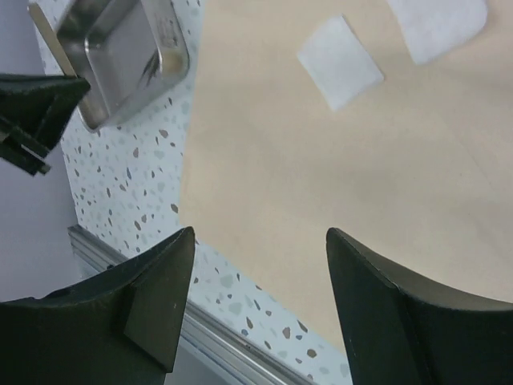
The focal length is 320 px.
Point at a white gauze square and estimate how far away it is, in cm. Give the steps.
Location: (341, 62)
Edges: (316, 30), (358, 93)
Size in the image = sqrt((358 - 316)^2 + (93 - 30)^2) = 76 px
Physical size: about 6.5 cm
Depth = focal length * physical size / size in the image = 320 * 6.5 / 76 = 27.4 cm
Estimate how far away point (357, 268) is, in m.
0.10
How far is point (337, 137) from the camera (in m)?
0.28
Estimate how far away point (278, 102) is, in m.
0.31
